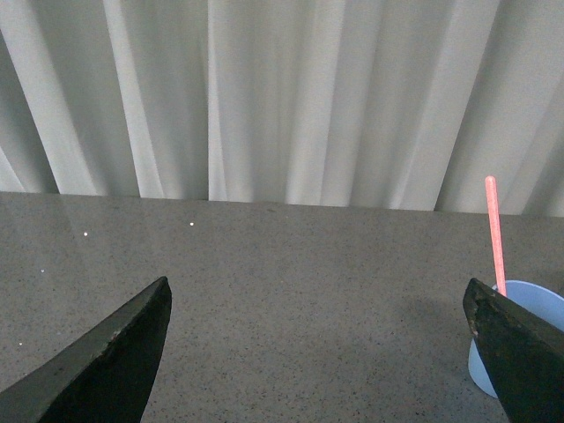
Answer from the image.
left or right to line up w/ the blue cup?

right

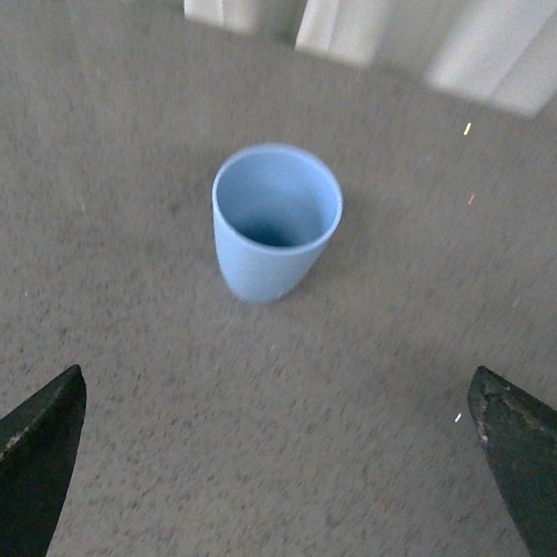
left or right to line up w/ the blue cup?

right

